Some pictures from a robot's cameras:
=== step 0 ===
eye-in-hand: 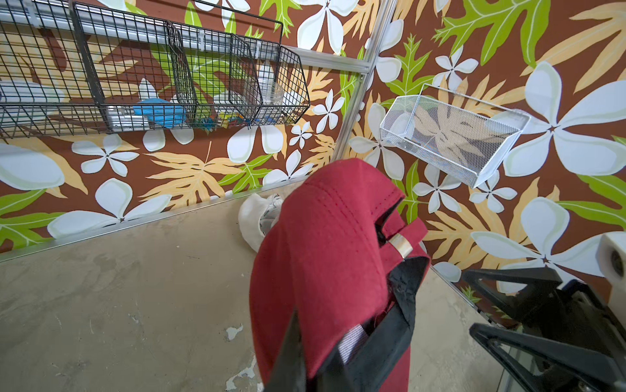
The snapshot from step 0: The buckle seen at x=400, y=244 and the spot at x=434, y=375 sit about forty-three centimetres from each other.
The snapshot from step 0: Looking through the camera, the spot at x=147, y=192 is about fifty-four centimetres away.
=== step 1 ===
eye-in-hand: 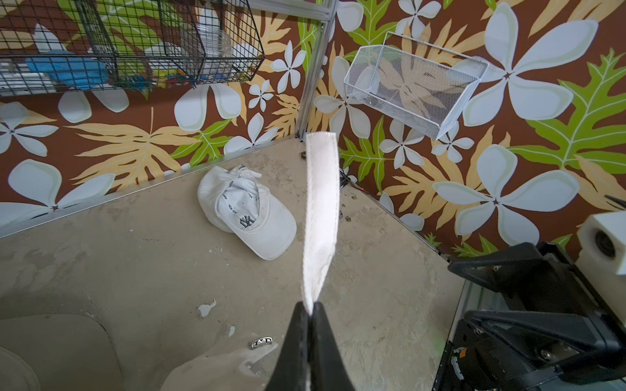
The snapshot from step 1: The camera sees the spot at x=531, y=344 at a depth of twenty centimetres.
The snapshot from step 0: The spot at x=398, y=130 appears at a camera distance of seventy-two centimetres.
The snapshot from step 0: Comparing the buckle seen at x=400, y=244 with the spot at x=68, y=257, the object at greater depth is the spot at x=68, y=257.
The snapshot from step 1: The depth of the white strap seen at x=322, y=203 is nine centimetres.
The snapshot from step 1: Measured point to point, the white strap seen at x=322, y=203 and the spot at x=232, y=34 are fifty-eight centimetres apart.
